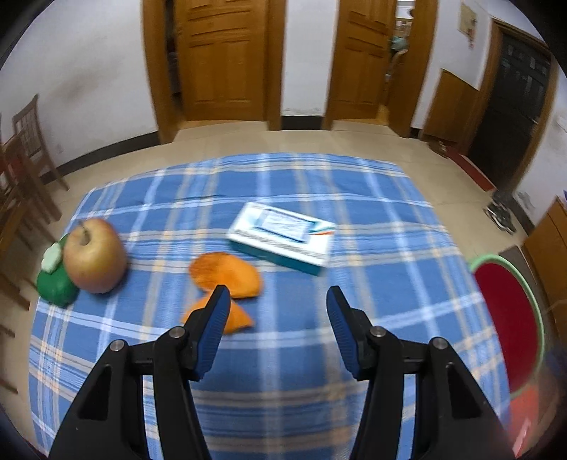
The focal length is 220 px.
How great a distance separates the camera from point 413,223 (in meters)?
0.234

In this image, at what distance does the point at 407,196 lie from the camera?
268 mm

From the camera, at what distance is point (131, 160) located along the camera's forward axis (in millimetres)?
1348

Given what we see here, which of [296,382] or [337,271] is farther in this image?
[337,271]

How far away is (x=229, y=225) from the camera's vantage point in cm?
22.0

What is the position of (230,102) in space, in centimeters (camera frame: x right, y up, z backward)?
(-44.0, 114.3, -161.4)

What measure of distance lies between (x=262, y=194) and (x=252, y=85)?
171.7 cm

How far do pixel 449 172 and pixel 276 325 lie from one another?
212.2 cm

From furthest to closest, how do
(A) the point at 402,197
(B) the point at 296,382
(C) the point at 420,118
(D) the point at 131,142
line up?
(C) the point at 420,118
(D) the point at 131,142
(A) the point at 402,197
(B) the point at 296,382

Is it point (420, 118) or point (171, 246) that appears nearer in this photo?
point (171, 246)

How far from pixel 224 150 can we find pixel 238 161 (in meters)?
1.255

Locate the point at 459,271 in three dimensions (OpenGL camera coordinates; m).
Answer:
(0.215, -0.045, -0.193)

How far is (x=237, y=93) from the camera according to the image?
1548mm

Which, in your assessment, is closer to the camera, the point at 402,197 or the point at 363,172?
the point at 402,197

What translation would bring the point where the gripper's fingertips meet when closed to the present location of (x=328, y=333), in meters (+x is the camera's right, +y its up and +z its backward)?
(0.038, -0.043, -0.025)

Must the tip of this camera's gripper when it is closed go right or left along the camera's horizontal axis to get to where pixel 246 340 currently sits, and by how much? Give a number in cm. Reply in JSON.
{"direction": "left", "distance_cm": 2.6}

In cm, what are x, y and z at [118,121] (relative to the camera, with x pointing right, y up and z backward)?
(-129.4, 89.3, -119.7)

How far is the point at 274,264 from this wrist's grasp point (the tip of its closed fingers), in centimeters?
6.4

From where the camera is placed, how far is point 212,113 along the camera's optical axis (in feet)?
5.561

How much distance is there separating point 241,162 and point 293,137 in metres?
1.422

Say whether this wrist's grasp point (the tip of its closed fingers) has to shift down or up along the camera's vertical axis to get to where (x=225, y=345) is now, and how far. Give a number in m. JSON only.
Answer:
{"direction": "down", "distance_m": 0.050}

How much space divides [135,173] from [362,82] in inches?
85.15

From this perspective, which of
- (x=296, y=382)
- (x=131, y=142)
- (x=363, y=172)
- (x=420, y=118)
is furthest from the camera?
(x=420, y=118)

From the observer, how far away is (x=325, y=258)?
7.01 inches

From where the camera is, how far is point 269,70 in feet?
4.247

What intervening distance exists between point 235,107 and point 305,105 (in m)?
0.617

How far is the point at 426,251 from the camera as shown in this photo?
21.0 cm
